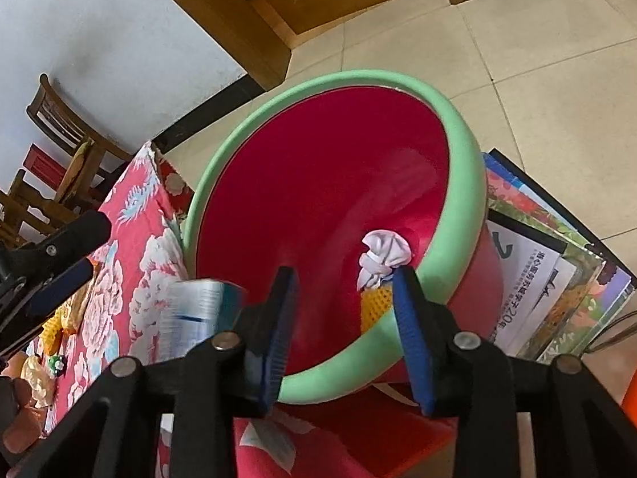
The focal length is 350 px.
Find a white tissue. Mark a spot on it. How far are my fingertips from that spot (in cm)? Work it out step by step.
Where the fingertips would meet: at (346, 284), depth ≈ 12.9 cm
White tissue: at (388, 250), depth ≈ 41.5 cm
Forward = object depth − fingertip depth = 41.5 − 12.9 = 28.6 cm
Right of the fingertips ≈ 5.3 cm
Down from the fingertips ≈ 3.9 cm
Straight-line distance = √(forward² + right² + down²) = √(28.6² + 5.3² + 3.9²) = 29.3 cm
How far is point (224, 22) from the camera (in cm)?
123.2
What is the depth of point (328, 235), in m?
0.41
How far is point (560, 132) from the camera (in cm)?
68.1
